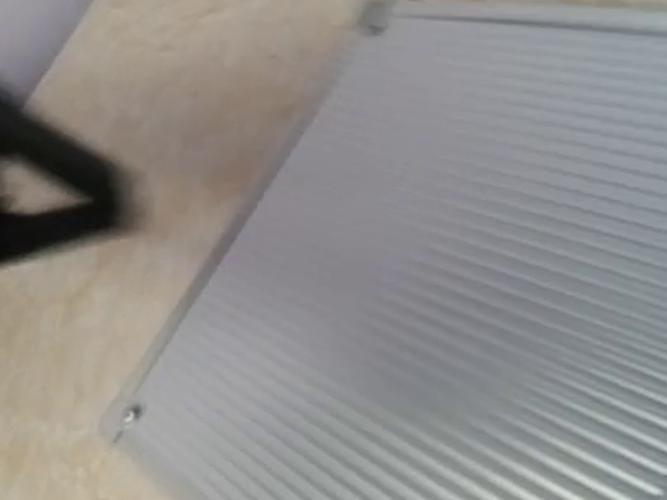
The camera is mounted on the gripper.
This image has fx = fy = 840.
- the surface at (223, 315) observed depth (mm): 292
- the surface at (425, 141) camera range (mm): 274
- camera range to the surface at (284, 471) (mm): 239
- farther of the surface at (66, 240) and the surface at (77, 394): surface at (77, 394)
